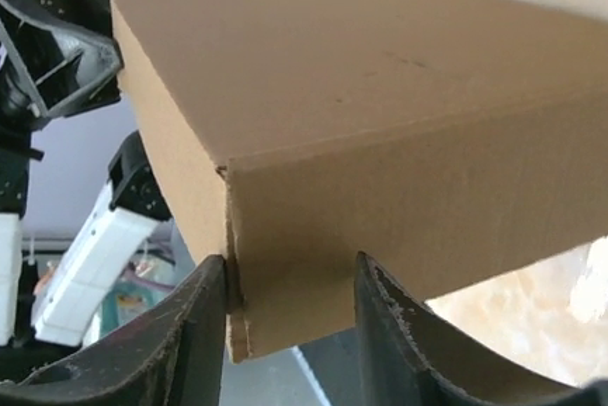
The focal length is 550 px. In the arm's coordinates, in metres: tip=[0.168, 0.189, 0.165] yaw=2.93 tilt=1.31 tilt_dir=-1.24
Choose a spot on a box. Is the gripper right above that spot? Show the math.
Box: at (458, 135)
Going straight down, the gripper lands at: (299, 264)
Offset right in the image ≈ 0.024 m
Offset up in the image ≈ 0.035 m
Image right, in the arm's axes = (cos(yaw), sin(yaw)) = (cos(2.93), sin(2.93)) = (-0.978, 0.210)
Image up, in the arm's axes = (-sin(yaw), cos(yaw)) = (-0.210, -0.978)
Move = offset right × image right + offset up × image up = 0.024 × (-0.978, 0.210) + 0.035 × (-0.210, -0.978) = (-0.031, -0.029) m
New position = tip + move = (0.168, 0.189) + (-0.031, -0.029) = (0.137, 0.160) m
Length of the move = √((-0.031)² + (-0.029)²) = 0.042 m
Lined up (within 0.02 m)? 0.042 ≥ 0.02, so no
